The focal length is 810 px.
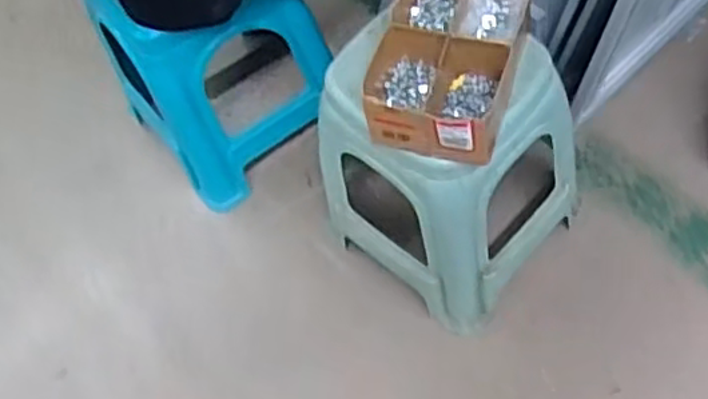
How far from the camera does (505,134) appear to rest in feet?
3.884

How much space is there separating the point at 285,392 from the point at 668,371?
698mm

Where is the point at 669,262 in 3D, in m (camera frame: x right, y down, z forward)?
(0.598, 0.118, 1.455)

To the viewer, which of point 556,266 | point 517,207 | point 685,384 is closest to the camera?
point 685,384

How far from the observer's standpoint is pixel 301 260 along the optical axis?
157.6cm

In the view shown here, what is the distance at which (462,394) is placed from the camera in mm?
1412

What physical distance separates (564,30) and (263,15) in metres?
0.551

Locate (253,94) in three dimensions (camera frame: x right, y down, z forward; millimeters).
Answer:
(-212, -230, 1842)

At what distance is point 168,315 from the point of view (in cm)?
161.5

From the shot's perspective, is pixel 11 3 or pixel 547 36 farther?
pixel 11 3

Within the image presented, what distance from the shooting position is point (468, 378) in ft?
4.672

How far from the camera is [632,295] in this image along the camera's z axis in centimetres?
144.7

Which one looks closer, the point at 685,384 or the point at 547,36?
the point at 685,384

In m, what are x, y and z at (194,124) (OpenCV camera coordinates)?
(-0.282, -0.135, 1.545)

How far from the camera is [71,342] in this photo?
1.613 metres

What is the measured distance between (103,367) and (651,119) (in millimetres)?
1179

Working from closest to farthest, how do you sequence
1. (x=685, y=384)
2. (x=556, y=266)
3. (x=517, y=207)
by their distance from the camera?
1. (x=685, y=384)
2. (x=556, y=266)
3. (x=517, y=207)

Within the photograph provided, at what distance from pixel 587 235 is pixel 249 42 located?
0.865 meters

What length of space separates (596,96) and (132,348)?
101.5 cm

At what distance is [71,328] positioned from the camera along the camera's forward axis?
1.622m

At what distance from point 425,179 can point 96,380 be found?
79.2 cm

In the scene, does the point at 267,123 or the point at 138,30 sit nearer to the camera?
the point at 138,30

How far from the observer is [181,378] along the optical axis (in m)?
1.561
